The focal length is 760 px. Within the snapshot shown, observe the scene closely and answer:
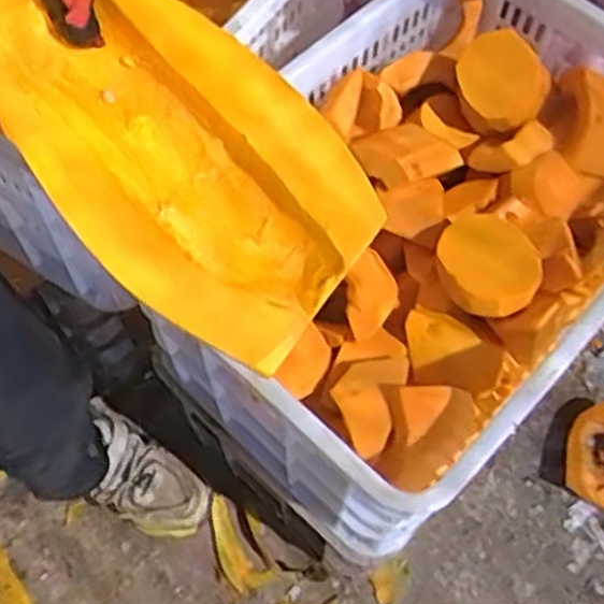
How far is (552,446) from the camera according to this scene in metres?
1.07

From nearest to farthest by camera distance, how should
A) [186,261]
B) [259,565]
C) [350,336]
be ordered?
[186,261] → [350,336] → [259,565]

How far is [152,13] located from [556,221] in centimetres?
41.1

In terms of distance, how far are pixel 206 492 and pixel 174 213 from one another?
0.66m

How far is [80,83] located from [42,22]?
0.04m

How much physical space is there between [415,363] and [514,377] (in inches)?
3.97

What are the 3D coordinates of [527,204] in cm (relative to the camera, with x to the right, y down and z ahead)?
(20.6, -8.9, 68.6)

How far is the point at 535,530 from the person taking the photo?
1.02 metres

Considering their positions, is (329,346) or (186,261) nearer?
(186,261)

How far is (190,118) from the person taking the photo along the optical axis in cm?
44.6

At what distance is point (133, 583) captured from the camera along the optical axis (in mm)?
991

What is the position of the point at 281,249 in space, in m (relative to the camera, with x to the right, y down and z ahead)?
(-0.012, -0.030, 0.436)

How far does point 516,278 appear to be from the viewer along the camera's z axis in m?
0.62

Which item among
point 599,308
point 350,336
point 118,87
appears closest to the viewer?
point 118,87

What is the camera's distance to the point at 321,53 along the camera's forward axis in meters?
0.71

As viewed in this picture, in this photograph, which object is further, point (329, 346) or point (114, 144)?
point (329, 346)

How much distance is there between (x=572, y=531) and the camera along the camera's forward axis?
1.02 metres

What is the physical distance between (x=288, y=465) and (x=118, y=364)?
427 mm

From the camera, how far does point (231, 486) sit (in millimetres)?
1004

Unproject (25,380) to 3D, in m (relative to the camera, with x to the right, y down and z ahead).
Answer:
(-0.227, 0.064, 0.645)

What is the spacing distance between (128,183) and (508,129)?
0.42 m

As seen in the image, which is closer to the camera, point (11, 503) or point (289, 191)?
point (289, 191)
